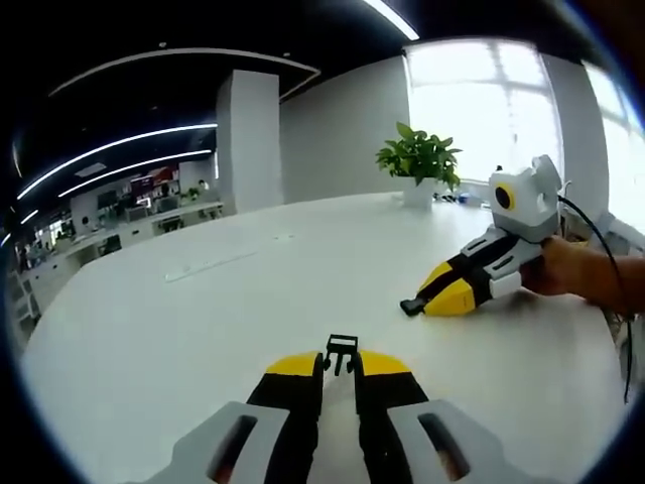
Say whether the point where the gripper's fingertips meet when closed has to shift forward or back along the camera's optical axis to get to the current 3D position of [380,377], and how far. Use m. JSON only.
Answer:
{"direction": "back", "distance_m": 0.047}

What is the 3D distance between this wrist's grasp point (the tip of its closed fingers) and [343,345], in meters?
0.017

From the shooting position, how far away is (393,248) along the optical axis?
375 mm

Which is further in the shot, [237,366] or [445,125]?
[445,125]

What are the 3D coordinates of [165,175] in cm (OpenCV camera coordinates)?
(-438.2, -203.8, 409.5)

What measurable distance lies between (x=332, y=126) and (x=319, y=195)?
1026 millimetres

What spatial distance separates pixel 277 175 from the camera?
2.406m

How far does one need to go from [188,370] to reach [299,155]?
341.1 centimetres

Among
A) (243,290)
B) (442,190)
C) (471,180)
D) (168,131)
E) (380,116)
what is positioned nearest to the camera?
(243,290)

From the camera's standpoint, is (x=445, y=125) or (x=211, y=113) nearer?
(x=445, y=125)

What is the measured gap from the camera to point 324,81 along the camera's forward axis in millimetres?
2342

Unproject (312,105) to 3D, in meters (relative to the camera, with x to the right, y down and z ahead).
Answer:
(-0.280, -2.198, 2.620)

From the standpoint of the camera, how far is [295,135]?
3.018m

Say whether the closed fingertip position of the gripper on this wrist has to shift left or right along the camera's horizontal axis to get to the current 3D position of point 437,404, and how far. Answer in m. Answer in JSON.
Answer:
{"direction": "right", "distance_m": 0.039}

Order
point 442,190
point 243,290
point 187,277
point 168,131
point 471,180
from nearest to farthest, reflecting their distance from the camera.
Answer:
point 243,290, point 187,277, point 442,190, point 471,180, point 168,131

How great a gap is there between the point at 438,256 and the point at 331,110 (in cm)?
290.3

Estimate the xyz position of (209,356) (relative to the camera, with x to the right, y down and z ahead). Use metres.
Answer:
(-0.106, 0.089, 0.146)

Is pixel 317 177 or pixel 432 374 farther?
pixel 317 177

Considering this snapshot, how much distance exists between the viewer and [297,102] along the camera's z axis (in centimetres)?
278.2

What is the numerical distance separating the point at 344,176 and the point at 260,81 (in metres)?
1.692

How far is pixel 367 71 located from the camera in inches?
75.67

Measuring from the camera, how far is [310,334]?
0.586ft

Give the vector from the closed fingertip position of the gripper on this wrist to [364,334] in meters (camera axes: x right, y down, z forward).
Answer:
(0.031, 0.020, 0.051)

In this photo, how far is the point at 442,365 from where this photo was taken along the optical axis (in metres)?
0.129

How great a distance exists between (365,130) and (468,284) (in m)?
2.599

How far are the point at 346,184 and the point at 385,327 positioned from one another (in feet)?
8.854

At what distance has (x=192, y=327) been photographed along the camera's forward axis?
0.592 ft
